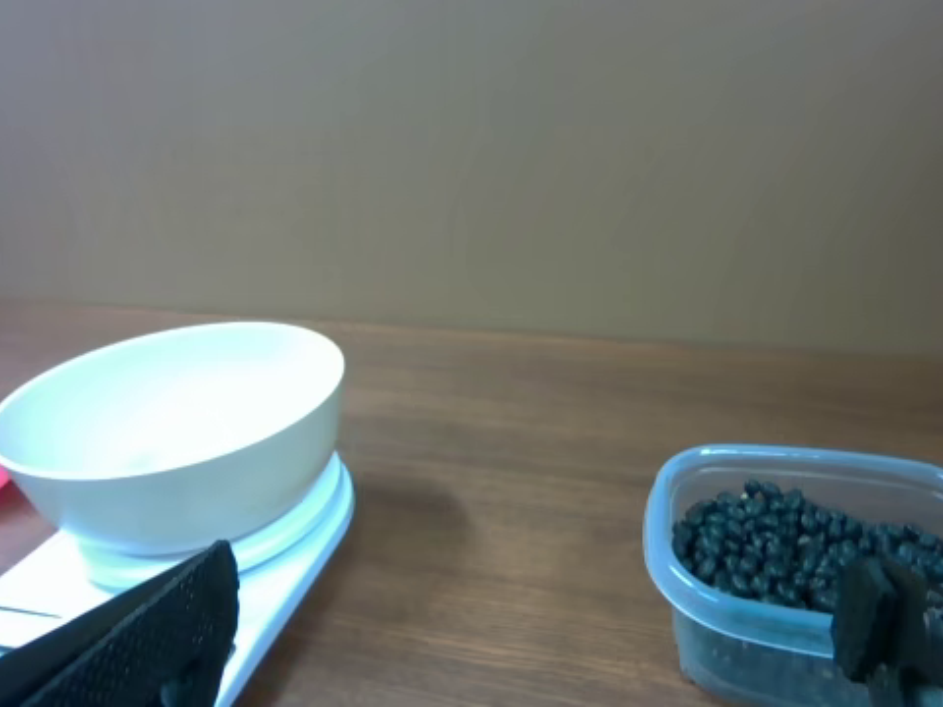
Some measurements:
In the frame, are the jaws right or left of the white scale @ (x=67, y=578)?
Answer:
Right
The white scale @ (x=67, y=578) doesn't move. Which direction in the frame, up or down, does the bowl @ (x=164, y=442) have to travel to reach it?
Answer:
Down
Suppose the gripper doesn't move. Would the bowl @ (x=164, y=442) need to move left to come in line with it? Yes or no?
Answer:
No
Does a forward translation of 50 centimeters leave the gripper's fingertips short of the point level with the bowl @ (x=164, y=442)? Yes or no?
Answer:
No
